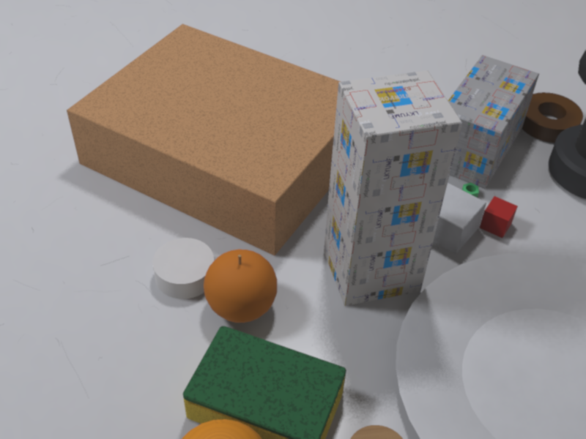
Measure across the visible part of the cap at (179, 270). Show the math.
Actual span ≈ 5.8 cm
Edge pixels: (172, 296), (189, 238)
Span in pixels = √((189 - 172)² + (296 - 238)²) = 60 px
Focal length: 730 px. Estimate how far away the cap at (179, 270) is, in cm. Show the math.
Distance from the camera = focal length · actual span / span in pixels = 730 · 5.8 / 60 = 70.6 cm
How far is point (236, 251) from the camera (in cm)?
63.3
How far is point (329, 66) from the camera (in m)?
0.93
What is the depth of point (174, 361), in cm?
61.9
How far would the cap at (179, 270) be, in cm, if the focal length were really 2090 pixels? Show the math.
Distance from the camera = focal length · actual span / span in pixels = 2090 · 5.8 / 60 = 202.0 cm
